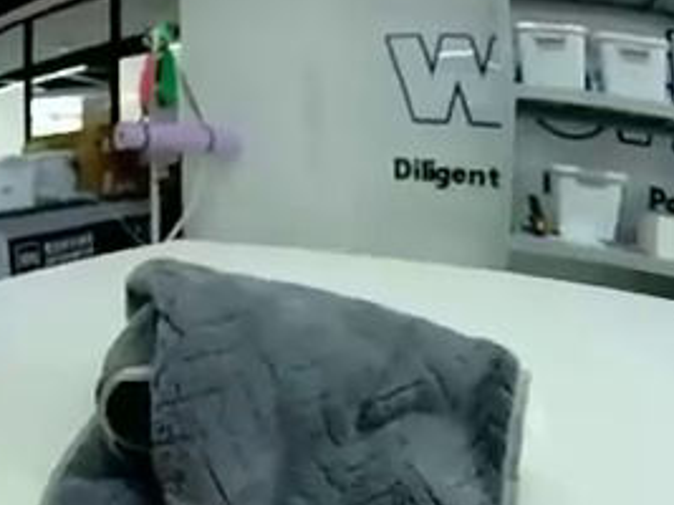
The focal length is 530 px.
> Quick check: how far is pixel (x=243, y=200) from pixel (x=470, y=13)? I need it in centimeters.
Roughly 154.7 cm.
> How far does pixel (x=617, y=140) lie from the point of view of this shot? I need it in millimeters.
About 2310 mm.
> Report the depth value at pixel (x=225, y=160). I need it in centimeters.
Around 274.7 cm.
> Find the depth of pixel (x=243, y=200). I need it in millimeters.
Somewhere near 2761 mm.
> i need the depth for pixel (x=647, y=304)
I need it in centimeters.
78.7 cm or so.
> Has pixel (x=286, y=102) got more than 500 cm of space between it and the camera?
No.
